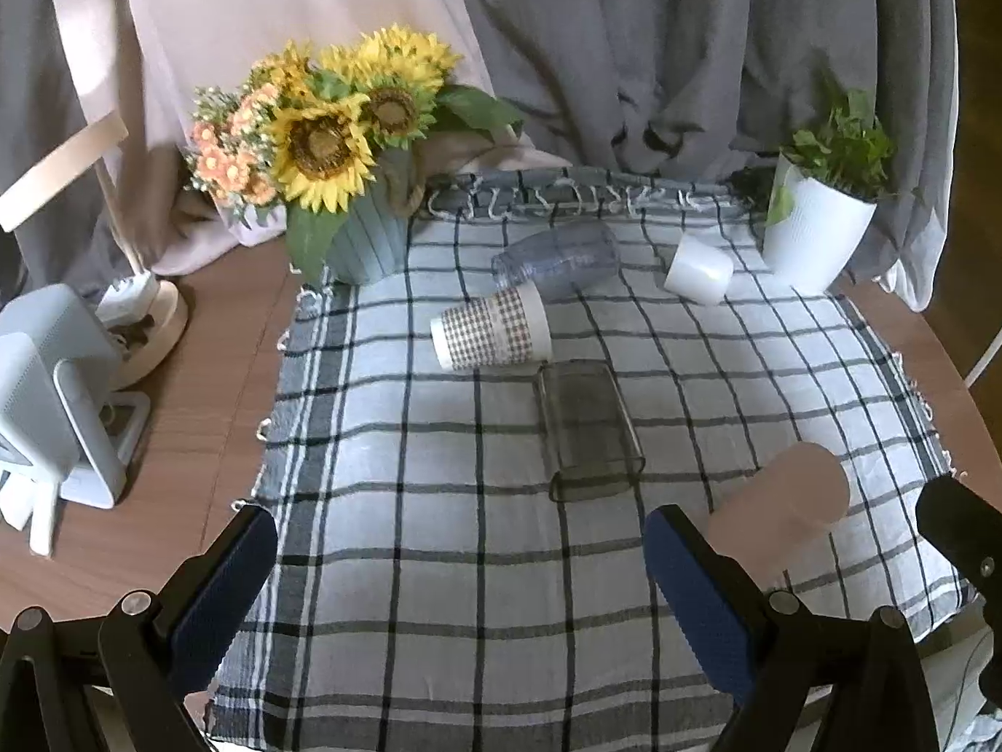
Query: If you traced a finger across the picture starting from its right side, would it hit the ribbed pale blue vase after the white cup near 701,269?
A) yes
B) no
Result: A
Query: Which is horizontally closer to the left edge of the image, the white cup near 701,269 or the ribbed pale blue vase?
A) the ribbed pale blue vase
B) the white cup
Result: A
